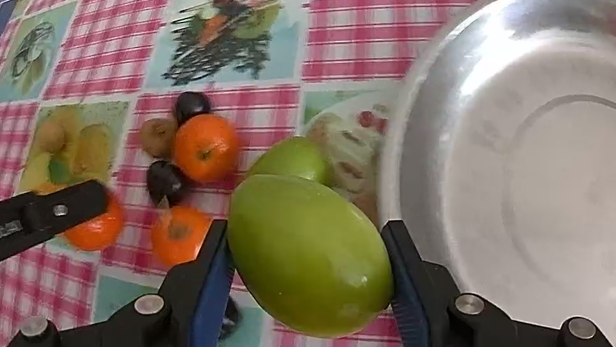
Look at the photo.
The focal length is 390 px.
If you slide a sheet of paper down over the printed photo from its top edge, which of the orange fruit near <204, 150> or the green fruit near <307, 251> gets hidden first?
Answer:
The orange fruit
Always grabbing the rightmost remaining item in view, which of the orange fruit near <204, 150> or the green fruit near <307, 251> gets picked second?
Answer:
The orange fruit
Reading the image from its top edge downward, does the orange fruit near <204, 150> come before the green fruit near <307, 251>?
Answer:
Yes
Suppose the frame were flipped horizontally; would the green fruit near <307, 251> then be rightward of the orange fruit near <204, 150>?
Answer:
No
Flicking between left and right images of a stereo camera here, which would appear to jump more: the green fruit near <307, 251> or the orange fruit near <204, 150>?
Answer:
The green fruit
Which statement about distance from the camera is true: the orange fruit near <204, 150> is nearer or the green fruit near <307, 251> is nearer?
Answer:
The green fruit is nearer
